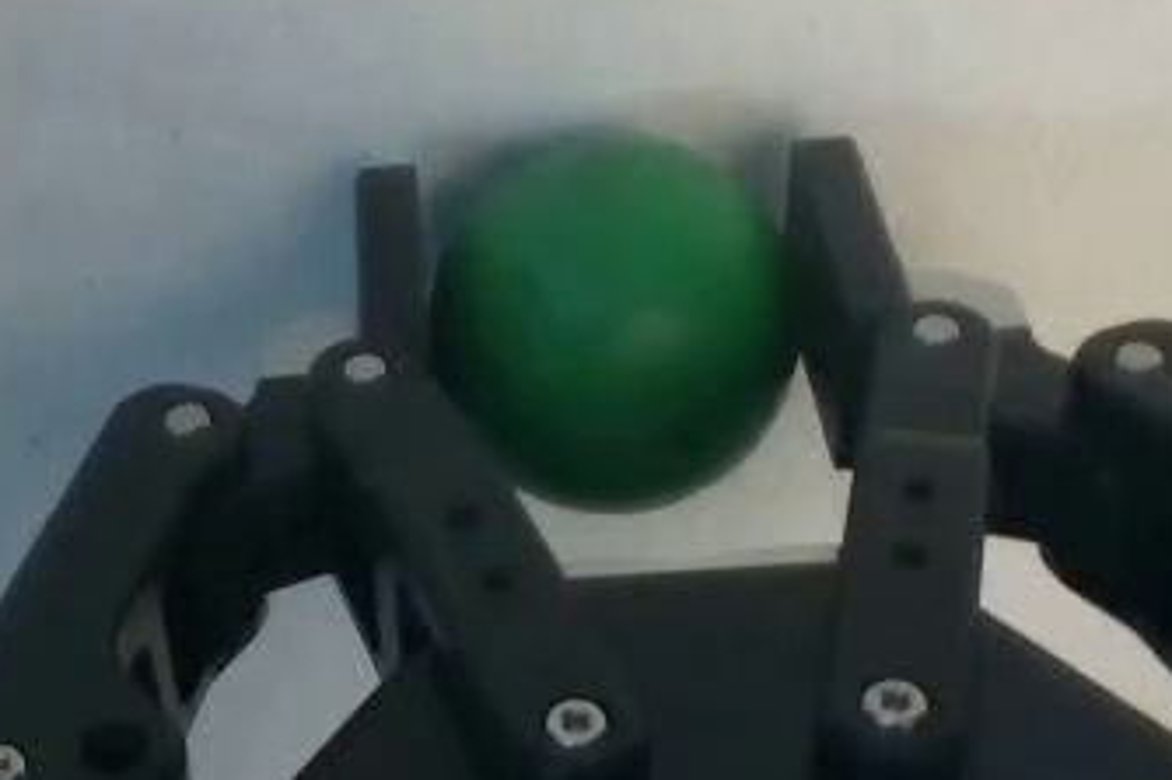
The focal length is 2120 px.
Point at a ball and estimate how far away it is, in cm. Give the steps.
Position in the image: (606, 320)
Endpoints: (613, 131), (613, 508)
Size in the image = 508 - 131 = 377 px
Actual size ≈ 4.4 cm
Distance from the camera = focal length · actual size / size in the image = 2120 · 4.4 / 377 = 24.7 cm
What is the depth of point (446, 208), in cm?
26.2
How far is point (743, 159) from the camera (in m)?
0.260
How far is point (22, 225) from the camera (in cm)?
26.4
